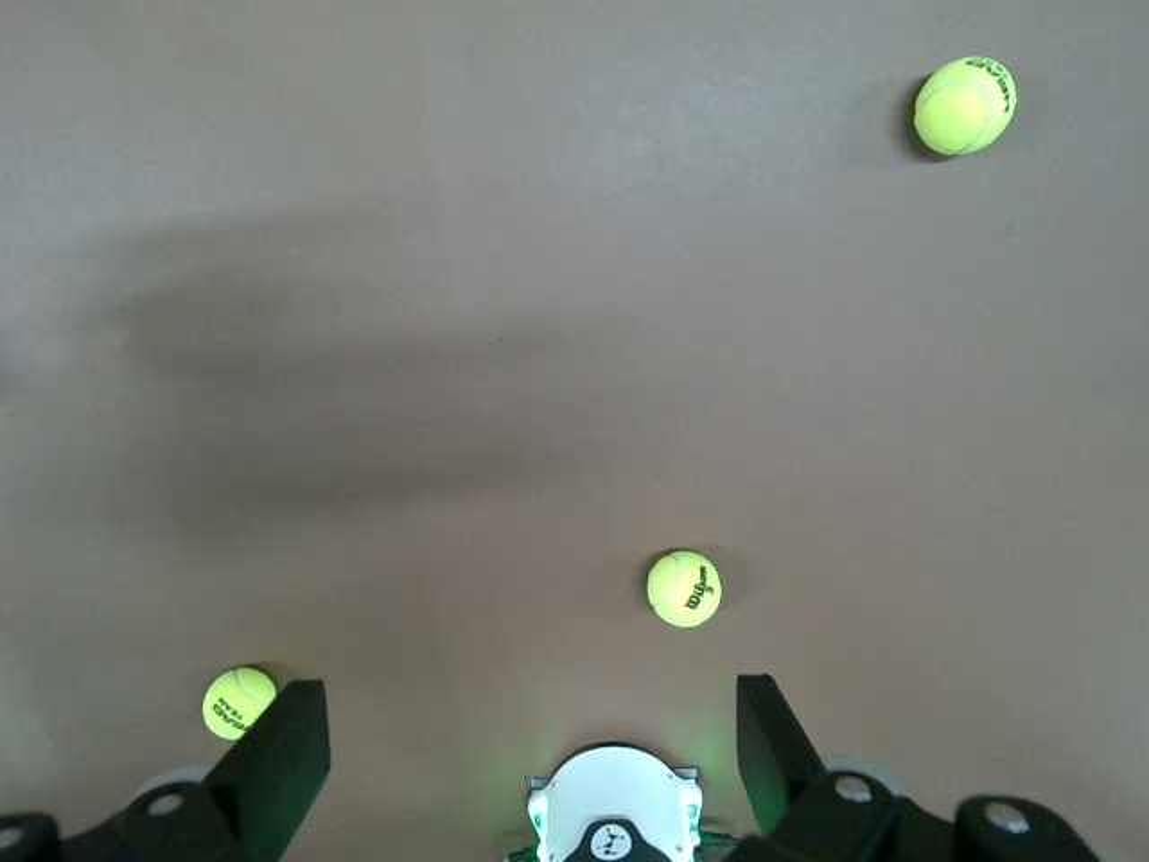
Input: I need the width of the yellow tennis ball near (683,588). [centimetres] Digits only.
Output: 6.8
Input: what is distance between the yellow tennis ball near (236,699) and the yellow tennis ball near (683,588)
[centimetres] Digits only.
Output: 46.2
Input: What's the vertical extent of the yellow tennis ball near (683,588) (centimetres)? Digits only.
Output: 5.5
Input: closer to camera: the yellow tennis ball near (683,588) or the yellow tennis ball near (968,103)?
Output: yellow tennis ball near (968,103)
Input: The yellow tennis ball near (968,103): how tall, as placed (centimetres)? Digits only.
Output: 5.4
